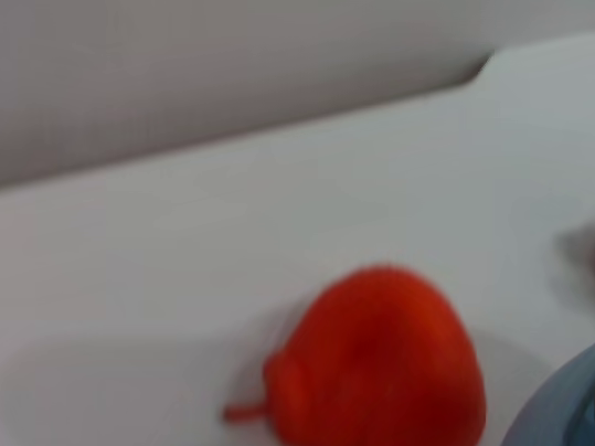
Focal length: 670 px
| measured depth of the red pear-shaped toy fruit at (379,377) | 24.3 centimetres |
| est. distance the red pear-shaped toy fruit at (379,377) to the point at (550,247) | 17.8 centimetres |
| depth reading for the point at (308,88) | 40.0 centimetres |
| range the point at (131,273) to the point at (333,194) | 11.6 centimetres |
